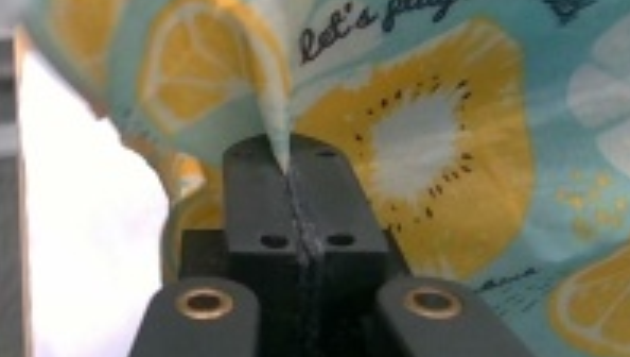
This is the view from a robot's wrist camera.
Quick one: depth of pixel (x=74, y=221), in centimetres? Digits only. 36.3
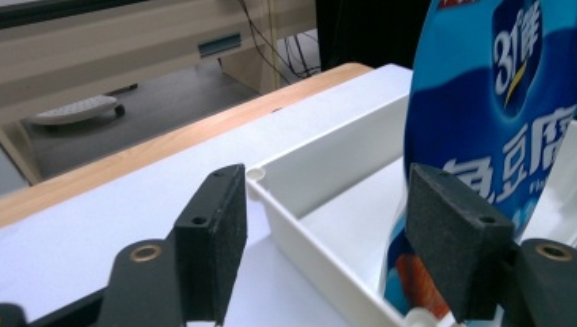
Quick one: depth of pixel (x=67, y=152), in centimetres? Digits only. 161.6
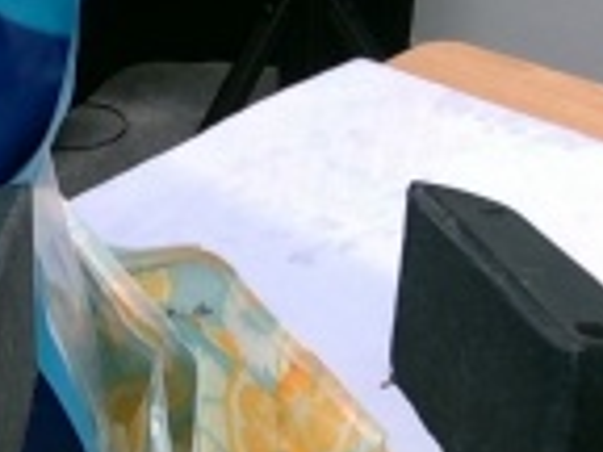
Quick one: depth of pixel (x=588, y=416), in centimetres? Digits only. 7.7
